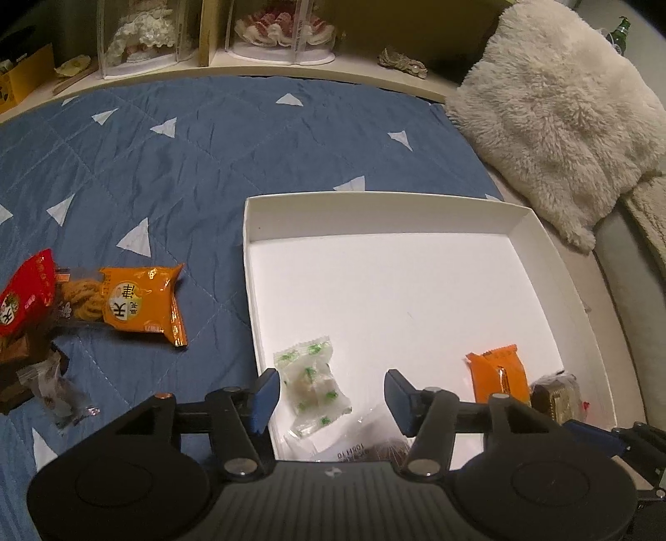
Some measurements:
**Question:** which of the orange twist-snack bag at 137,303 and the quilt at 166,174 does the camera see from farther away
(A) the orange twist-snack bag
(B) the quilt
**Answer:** B

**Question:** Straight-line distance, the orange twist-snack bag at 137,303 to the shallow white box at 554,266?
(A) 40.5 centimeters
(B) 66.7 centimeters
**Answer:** A

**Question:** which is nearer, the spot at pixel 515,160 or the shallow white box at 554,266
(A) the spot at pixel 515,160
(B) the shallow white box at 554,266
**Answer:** B

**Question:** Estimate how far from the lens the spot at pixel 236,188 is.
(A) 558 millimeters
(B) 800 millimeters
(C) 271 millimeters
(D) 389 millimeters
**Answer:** C

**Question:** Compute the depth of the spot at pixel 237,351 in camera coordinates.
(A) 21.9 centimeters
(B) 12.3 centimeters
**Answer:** A

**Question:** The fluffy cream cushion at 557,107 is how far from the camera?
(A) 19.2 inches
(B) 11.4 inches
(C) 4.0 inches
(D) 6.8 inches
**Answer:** B

